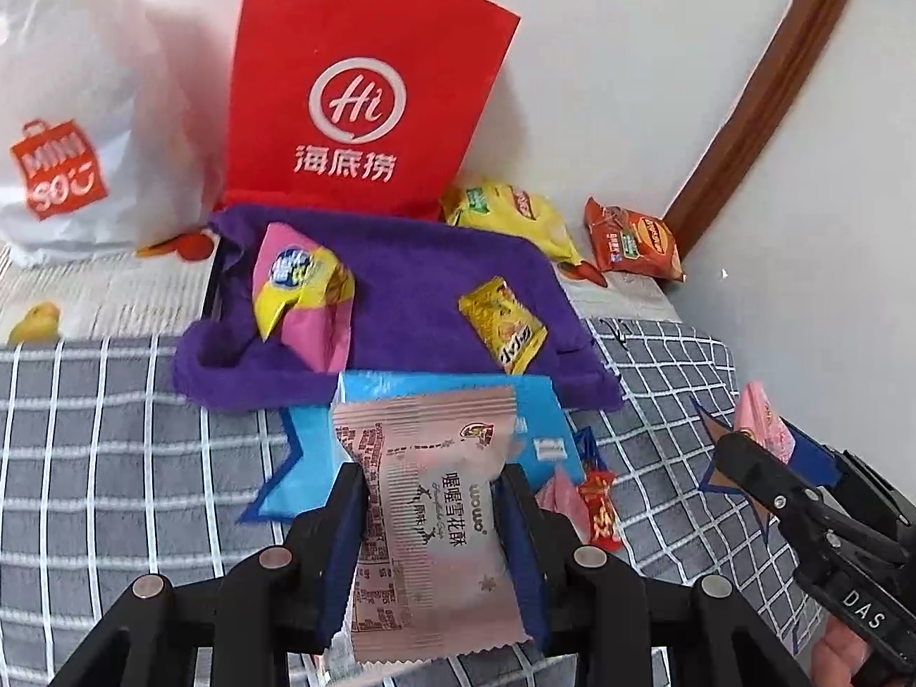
farthest of the blue packet near x=312, y=468 and the red paper bag: The red paper bag
the yellow packet near x=502, y=327 aperture needed: 49 mm
est. length of the yellow packet near x=502, y=327: 83 mm
the purple towel vs the pink-and-yellow packet near x=298, y=292 closest: The pink-and-yellow packet
Euclidean the blue packet near x=312, y=468–the red paper bag near x=368, y=95: 306 mm
shallower of the yellow packet near x=502, y=327 and the pale pink snowflake-crisp packet near x=432, y=511: The pale pink snowflake-crisp packet
